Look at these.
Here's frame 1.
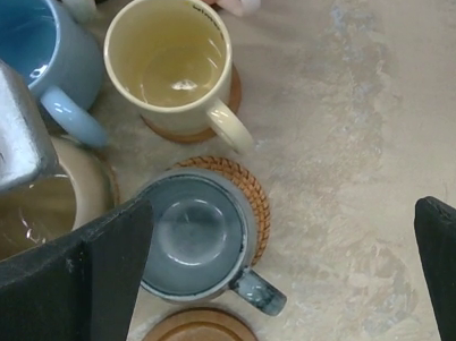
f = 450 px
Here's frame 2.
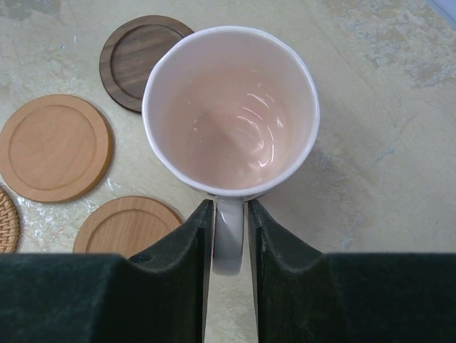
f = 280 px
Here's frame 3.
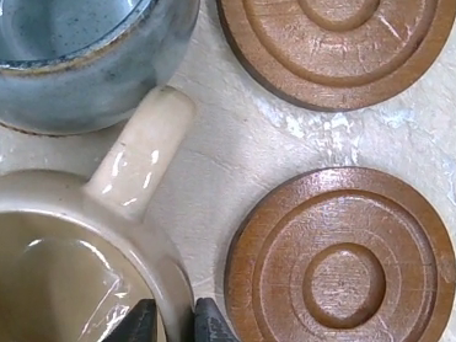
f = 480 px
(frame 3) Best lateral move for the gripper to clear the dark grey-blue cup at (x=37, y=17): right.
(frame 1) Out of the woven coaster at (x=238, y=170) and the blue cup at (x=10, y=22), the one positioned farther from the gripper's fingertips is the blue cup.
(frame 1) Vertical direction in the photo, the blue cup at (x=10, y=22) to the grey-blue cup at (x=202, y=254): down.
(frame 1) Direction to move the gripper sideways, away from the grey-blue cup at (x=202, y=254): right.
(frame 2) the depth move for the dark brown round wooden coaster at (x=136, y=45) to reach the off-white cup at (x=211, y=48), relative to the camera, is closer
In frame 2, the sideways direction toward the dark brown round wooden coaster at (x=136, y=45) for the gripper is left.
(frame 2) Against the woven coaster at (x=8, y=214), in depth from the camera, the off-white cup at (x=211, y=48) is closer.
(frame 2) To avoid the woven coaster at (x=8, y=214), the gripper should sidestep right.
